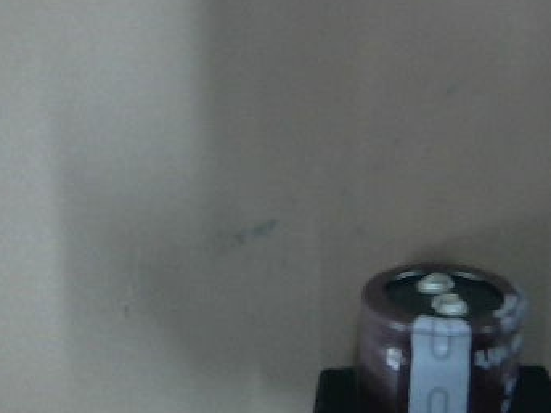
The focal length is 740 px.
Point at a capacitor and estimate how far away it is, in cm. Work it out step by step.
Pixel: (437, 376)
Edges: (359, 394), (511, 402)
Size in the image = √((511 - 359)² + (402 - 394)²) = 152 px
Actual size ≈ 2.7 cm
Depth = focal length · actual size / size in the image = 740 · 2.7 / 152 = 13.1 cm
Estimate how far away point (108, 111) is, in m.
0.142
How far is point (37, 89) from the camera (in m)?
0.140
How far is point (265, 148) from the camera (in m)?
0.145
